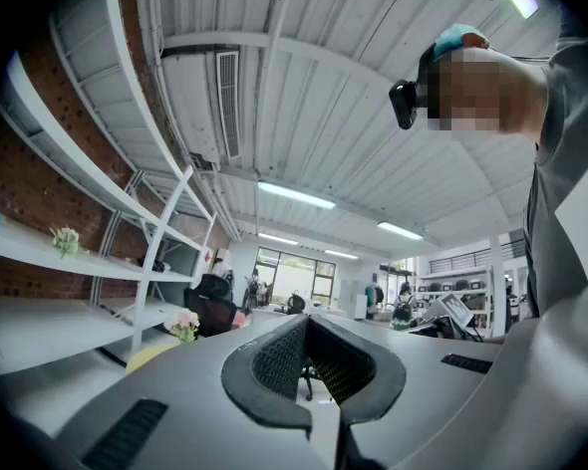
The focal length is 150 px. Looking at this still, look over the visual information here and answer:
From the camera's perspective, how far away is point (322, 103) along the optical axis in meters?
1.219

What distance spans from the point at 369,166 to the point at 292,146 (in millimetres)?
1058

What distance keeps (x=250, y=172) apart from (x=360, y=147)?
169.7 cm

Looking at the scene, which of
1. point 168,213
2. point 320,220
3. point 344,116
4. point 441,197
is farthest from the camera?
point 320,220

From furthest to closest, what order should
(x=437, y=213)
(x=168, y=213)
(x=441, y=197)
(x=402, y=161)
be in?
1. (x=437, y=213)
2. (x=441, y=197)
3. (x=402, y=161)
4. (x=168, y=213)

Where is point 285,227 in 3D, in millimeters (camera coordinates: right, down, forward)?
(-238, -210, 4207)

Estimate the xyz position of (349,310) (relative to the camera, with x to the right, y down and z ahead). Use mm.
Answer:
(2106, 2901, 5185)

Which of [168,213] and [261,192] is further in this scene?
[261,192]

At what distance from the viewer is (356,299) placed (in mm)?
5380

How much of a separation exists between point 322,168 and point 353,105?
3.244 feet

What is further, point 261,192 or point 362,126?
point 261,192

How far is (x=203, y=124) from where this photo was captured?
1.291 metres

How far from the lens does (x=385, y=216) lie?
9.060 feet

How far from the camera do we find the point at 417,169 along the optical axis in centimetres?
156.9

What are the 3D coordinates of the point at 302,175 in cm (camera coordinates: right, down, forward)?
(12.6, -93.4, 228.8)

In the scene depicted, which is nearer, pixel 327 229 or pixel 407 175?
pixel 407 175

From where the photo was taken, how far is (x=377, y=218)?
268.6cm

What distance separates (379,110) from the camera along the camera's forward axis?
1.116 meters

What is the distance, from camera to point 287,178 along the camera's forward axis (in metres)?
2.432

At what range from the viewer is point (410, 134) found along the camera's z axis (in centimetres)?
121.2

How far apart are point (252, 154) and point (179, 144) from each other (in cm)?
99.3

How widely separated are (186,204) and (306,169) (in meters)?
1.692

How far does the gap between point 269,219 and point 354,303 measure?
14.771 ft
